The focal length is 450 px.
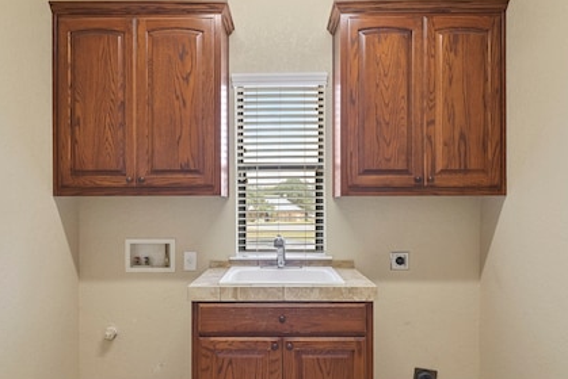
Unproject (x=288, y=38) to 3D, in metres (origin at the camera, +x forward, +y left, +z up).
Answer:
(2.85, -0.02, 0.94)

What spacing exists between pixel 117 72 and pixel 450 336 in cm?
253

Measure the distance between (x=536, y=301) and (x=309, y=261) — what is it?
48.5 inches

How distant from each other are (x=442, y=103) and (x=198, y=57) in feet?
4.45

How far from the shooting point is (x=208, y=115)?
8.11ft

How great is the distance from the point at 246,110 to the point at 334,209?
836mm

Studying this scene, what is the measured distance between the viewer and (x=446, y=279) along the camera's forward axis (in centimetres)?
282

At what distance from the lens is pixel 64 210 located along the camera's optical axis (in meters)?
2.61

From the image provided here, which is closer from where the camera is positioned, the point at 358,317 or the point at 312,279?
the point at 358,317

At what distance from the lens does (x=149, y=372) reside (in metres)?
2.78

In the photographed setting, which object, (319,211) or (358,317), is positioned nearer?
(358,317)

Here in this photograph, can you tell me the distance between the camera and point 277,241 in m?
2.69

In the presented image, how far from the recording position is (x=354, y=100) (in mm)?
2483

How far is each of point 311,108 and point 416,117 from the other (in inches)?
26.8

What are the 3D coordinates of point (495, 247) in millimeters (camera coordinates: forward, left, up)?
(2619, -1229, -338)

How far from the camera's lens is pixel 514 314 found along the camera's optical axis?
7.80ft

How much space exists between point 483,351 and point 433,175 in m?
1.18

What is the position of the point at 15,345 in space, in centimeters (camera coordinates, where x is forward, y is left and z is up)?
(209, 128, -75)

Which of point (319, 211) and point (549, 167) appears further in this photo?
point (319, 211)

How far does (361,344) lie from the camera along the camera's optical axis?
211 cm

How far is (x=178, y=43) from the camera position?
97.9 inches
